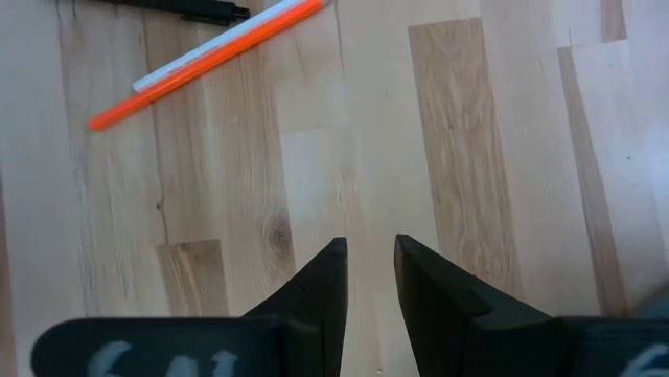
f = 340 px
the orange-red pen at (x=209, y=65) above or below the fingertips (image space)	Above
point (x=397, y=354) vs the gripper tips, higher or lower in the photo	Lower
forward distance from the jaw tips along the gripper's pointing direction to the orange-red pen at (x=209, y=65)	12.6 centimeters
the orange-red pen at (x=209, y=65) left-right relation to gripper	Left
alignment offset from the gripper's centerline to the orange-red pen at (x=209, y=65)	9.0 centimeters to the left, then 5.7 centimeters up
